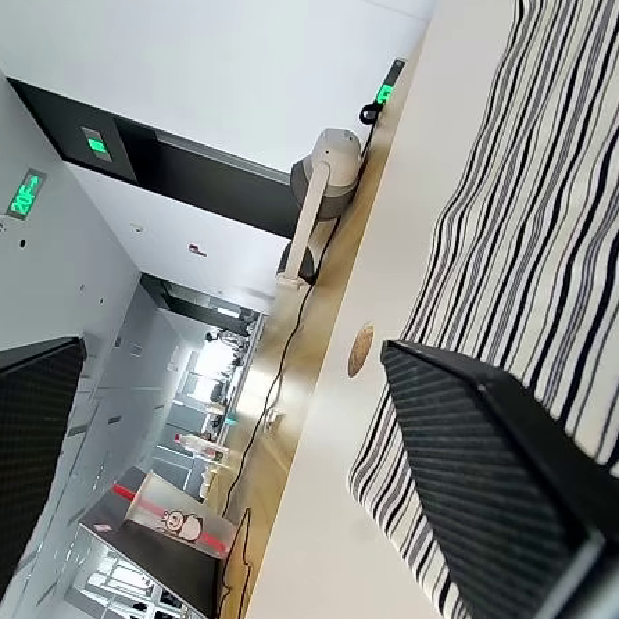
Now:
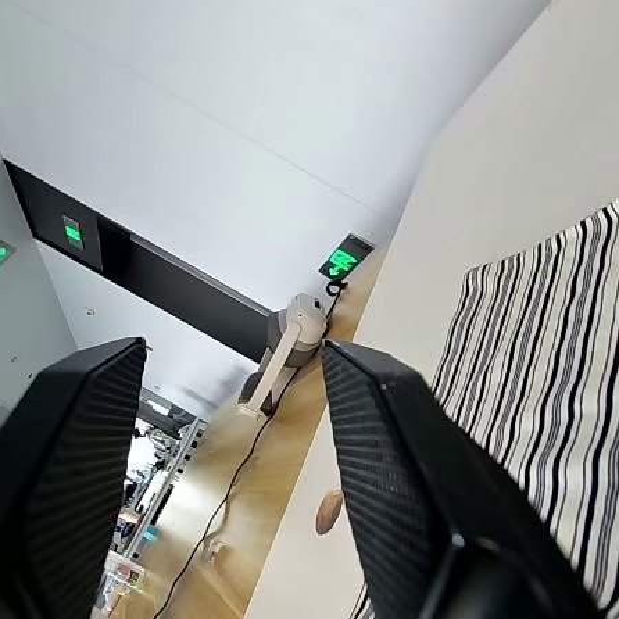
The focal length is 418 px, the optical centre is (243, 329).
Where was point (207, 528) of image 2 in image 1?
[266, 403]
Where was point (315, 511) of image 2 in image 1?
[347, 356]
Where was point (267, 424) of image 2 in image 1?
[310, 291]
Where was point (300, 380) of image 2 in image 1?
[339, 233]
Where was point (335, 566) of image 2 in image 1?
[363, 405]
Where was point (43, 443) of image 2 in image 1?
on the gripper
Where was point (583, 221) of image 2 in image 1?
out of view
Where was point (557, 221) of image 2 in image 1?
out of view
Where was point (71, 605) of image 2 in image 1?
on the gripper
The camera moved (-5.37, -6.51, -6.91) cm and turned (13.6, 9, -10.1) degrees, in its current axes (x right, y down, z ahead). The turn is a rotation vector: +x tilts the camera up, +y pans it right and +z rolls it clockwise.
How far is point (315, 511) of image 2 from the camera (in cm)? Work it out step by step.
Same point in image 1: (347, 356)
Lens distortion: small
Without the rotation = (347, 356) rotated by (-13.6, -9, 10.1) degrees = (267, 470)
Parallax in x = 267 - 315 = -48 px
Pixels from centre = 267 - 243 = 24 px
Depth = (focal length × move right - pixels from centre × move ahead) / parallax = (418 × (-5.37) - 24 × (-6.91)) / (-48) = (-2244.66 - (-165.84)) / (-48) = -2078.82 / (-48) = 43.3 cm
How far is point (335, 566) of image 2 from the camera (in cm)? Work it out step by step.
Same point in image 1: (363, 405)
Lens distortion: small
Without the rotation = (363, 405) rotated by (-13.6, -9, 10.1) degrees = (276, 525)
Parallax in x = 276 - 335 = -59 px
Pixels from centre = 276 - 243 = 33 px
Depth = (focal length × move right - pixels from centre × move ahead) / parallax = (418 × (-5.37) - 33 × (-6.91)) / (-59) = (-2244.66 - (-228.03)) / (-59) = -2016.63 / (-59) = 34.2 cm
